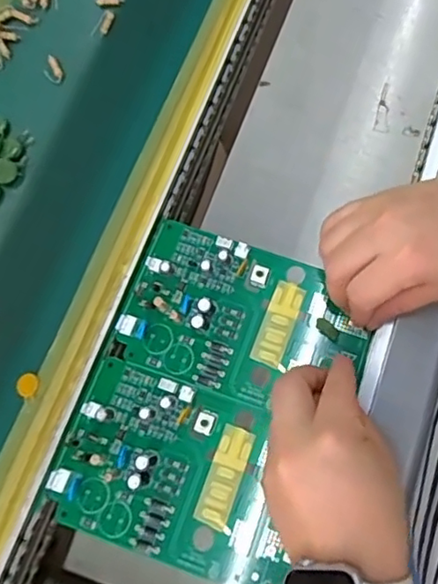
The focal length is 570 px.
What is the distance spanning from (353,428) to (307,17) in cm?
40.3

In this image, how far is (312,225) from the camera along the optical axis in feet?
1.60

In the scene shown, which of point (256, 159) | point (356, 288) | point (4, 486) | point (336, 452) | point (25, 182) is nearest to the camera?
point (336, 452)

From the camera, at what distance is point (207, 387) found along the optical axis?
37.7 centimetres

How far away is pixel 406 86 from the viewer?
50.0cm

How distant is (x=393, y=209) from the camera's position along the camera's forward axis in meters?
0.32

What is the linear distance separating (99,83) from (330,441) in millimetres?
309

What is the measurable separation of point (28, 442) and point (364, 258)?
8.91 inches

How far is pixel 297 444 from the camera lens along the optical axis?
0.942 feet

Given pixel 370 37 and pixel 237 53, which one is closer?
pixel 237 53

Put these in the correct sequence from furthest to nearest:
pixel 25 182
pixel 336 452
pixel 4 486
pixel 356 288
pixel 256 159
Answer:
pixel 256 159 > pixel 25 182 > pixel 4 486 > pixel 356 288 > pixel 336 452

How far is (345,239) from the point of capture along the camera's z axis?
1.084ft

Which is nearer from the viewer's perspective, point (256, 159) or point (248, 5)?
point (248, 5)

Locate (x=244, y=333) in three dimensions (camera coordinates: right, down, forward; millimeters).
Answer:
(19, 26, 380)

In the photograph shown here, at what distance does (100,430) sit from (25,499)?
0.05 meters

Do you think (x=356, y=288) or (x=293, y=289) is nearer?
(x=356, y=288)

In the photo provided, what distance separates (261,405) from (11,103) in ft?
0.92

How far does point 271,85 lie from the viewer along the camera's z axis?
0.52 metres

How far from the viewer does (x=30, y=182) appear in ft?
1.39

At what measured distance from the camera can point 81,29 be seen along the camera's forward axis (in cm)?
43.8

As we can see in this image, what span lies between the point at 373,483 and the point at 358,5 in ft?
1.47

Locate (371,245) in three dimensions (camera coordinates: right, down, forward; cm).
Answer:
(8.7, -2.7, 31.4)

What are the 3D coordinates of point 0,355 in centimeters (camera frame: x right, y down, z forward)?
(-13.3, 3.7, 39.6)
